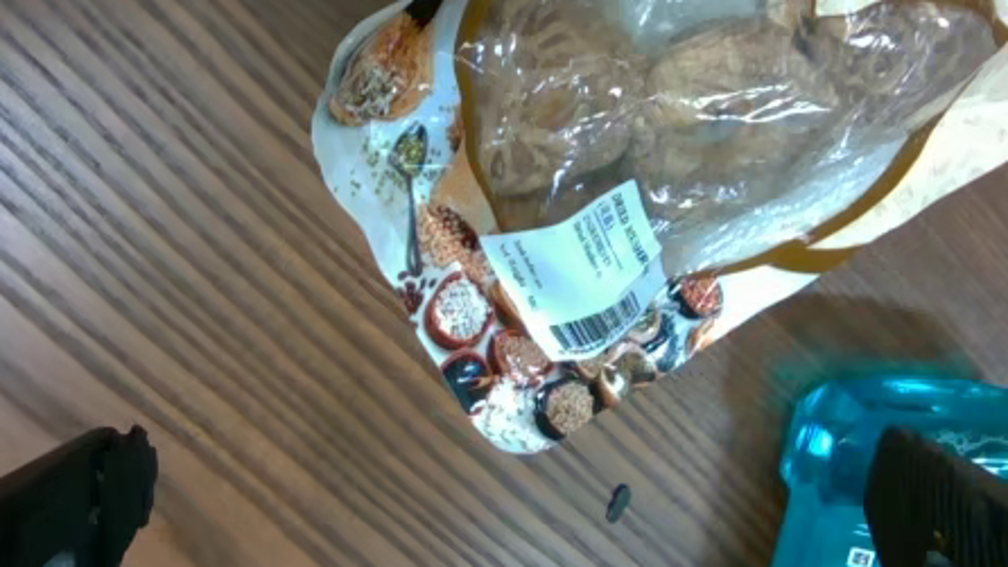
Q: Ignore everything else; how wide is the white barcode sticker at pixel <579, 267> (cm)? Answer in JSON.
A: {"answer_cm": 4}
